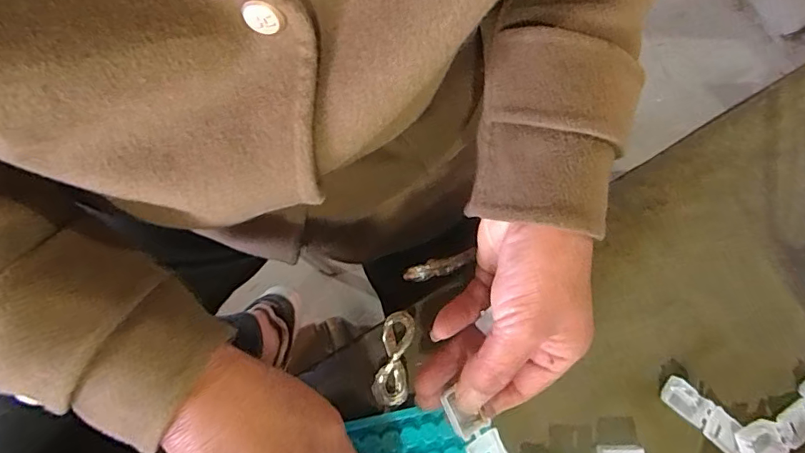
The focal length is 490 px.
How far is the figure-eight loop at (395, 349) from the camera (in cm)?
29.8
